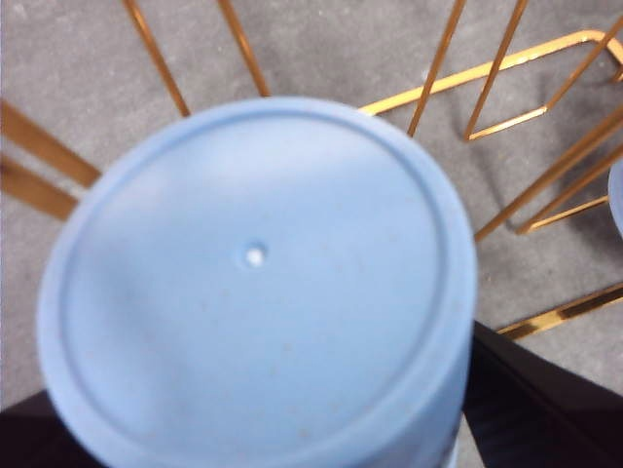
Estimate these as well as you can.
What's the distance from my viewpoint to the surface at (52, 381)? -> ~64 millimetres.
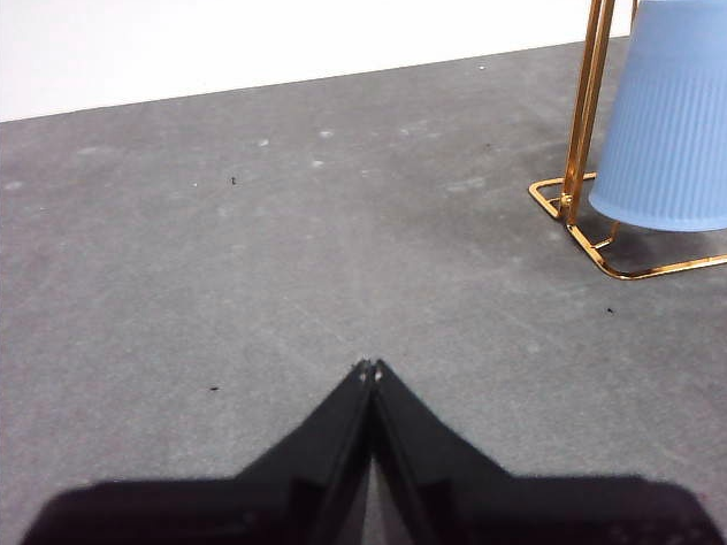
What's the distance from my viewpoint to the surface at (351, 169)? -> ~468 millimetres.
